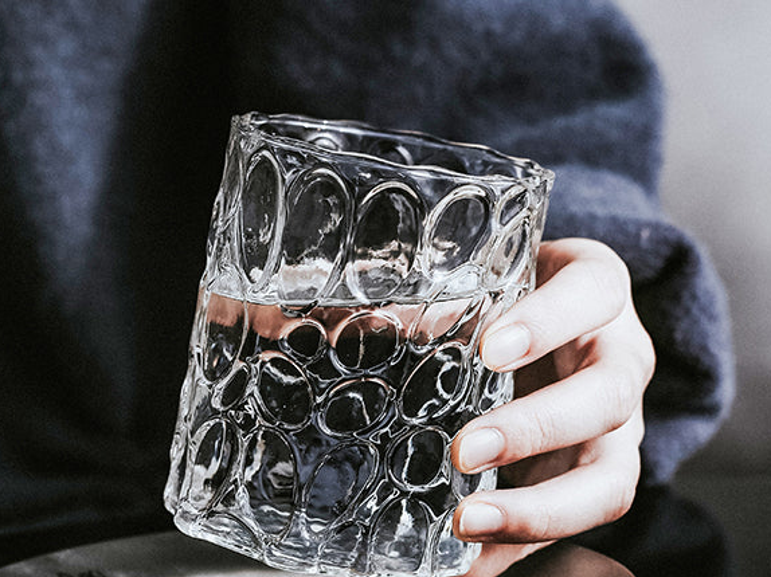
**Question:** How long is the glass tumbler in reality? I need it in cm.
**Answer:** 10.9 centimeters

**Question:** open gripper how much for the glass tumbler? I need it in cm.
**Answer:** 7.8 centimeters

**Question:** distance from camera to the glass tumbler? I need it in cm.
**Answer:** 43.1 centimeters

